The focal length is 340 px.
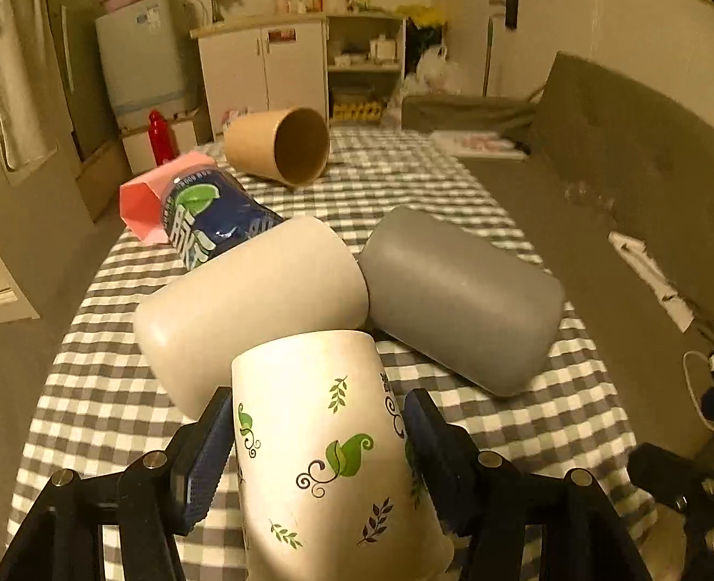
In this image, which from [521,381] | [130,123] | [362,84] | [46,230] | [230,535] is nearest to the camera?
[230,535]

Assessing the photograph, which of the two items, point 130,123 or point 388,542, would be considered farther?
point 130,123

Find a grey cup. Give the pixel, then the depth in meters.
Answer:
(459, 297), 0.148 meters

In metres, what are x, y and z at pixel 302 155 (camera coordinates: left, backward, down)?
(0.060, -0.359, -0.155)

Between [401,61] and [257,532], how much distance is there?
2255 mm

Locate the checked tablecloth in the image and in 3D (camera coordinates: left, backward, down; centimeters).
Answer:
[116, 405], at (13.9, -15.0, 6.7)

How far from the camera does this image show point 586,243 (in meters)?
0.666

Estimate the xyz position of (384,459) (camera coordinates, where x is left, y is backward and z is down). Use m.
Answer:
(-0.008, -0.082, 0.045)

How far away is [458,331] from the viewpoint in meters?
0.149

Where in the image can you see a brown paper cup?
(279,147)

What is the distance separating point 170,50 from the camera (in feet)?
4.027

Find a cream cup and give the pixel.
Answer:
(247,307)

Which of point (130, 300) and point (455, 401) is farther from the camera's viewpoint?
point (130, 300)

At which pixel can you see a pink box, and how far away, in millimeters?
(149, 199), 245 millimeters

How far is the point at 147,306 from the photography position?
12.4cm

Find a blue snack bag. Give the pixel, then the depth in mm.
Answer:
(209,220), 177 mm

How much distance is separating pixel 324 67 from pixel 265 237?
76.00 inches

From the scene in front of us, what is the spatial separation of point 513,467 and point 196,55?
7.318ft

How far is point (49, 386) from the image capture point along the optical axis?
0.150 meters

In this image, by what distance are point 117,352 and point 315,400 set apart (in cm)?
17.4

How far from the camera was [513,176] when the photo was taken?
88.6 centimetres

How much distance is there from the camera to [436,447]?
82mm

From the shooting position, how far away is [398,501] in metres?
0.077
